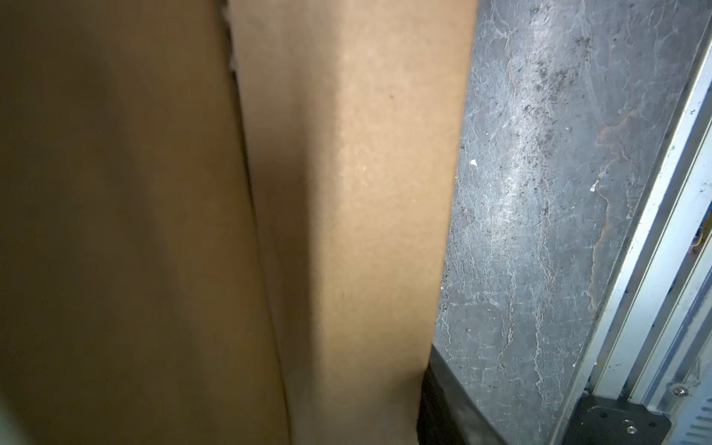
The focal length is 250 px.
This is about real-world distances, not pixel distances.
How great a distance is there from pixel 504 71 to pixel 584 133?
7.5 centimetres

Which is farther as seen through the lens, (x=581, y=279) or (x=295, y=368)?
(x=581, y=279)

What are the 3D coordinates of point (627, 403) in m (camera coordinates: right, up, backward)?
(0.264, -0.175, -0.242)

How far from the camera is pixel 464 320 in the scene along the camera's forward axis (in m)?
0.250

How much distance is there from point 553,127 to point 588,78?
0.114 ft

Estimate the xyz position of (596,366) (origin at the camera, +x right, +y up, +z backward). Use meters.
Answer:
(0.231, -0.140, -0.240)

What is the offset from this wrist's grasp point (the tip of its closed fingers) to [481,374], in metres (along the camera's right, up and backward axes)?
(0.135, -0.112, -0.171)

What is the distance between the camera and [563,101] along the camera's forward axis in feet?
0.599

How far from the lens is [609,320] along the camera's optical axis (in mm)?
224

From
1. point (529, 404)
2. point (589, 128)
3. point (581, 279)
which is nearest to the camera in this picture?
point (589, 128)

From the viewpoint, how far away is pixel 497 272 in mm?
229

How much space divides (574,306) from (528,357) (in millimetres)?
66

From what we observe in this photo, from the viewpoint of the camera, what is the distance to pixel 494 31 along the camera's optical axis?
0.584 feet

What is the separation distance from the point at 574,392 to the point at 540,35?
1.020 feet

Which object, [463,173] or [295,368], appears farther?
[463,173]

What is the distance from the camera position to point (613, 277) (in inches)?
8.38

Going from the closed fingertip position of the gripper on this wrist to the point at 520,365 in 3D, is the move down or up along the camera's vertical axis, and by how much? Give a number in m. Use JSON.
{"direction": "down", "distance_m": 0.096}

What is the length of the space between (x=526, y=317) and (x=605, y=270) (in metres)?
0.073

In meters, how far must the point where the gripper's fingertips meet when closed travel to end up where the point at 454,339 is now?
0.208

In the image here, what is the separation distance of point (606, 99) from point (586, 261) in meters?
0.121

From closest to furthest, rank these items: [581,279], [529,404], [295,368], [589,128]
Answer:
1. [295,368]
2. [589,128]
3. [581,279]
4. [529,404]

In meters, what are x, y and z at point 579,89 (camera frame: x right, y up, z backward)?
(0.161, 0.081, -0.179)

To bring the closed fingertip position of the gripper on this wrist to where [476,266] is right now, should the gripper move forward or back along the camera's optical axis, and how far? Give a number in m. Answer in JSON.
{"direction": "forward", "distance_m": 0.137}

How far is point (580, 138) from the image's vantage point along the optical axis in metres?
0.188

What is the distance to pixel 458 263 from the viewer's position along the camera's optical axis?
0.233m

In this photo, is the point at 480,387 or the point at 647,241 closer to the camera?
the point at 647,241

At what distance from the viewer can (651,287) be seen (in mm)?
209
